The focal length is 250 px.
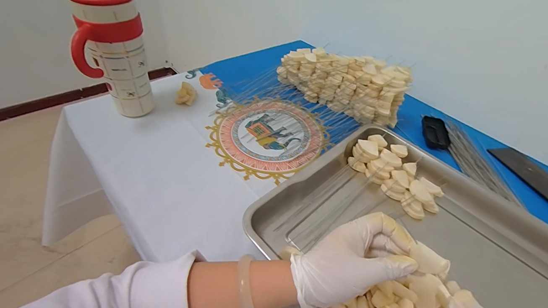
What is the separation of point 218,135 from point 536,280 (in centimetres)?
61.5

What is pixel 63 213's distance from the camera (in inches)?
26.72

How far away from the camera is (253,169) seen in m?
0.514

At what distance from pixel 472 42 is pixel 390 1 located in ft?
0.910

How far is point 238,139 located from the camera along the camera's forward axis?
567mm

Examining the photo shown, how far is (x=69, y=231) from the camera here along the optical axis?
0.718 meters

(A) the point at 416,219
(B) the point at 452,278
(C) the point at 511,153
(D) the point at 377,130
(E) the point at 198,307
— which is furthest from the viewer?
(C) the point at 511,153

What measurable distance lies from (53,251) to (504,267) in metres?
1.446

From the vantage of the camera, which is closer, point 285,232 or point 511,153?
point 285,232

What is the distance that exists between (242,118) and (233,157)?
5.10 inches

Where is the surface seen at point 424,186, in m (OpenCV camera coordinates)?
(0.278, 0.060, 0.471)

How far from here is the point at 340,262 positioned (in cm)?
26.4

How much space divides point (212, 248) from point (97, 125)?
36.4 centimetres

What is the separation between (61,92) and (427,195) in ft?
7.271

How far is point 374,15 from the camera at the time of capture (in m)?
0.847

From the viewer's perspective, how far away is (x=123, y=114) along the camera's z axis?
570mm

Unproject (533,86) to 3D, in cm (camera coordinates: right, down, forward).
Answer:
(77.6, -20.2, 75.9)

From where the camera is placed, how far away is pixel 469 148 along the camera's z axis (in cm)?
60.7

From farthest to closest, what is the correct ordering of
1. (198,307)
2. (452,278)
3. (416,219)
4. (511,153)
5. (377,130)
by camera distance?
(511,153), (377,130), (416,219), (452,278), (198,307)

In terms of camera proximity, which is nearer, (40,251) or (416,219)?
(416,219)

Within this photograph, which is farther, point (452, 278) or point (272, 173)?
point (272, 173)

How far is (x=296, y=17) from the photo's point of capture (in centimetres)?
220.4

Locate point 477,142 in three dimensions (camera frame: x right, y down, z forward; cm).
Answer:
(52.3, -3.1, 65.2)
